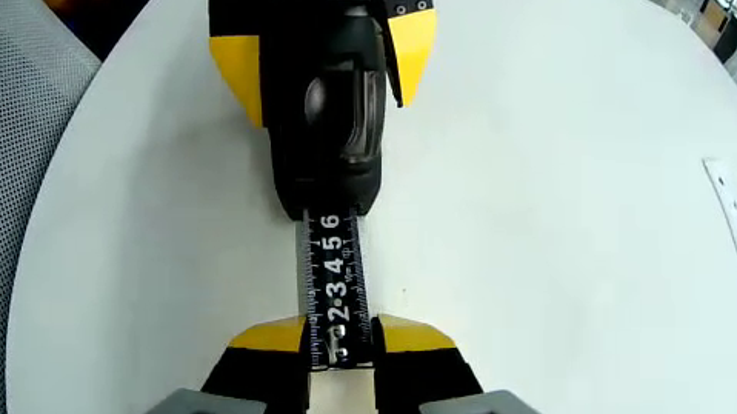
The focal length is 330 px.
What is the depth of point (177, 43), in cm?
24.6
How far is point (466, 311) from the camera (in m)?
0.124
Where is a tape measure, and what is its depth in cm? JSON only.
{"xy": [339, 319], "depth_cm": 11.1}
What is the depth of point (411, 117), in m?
0.187
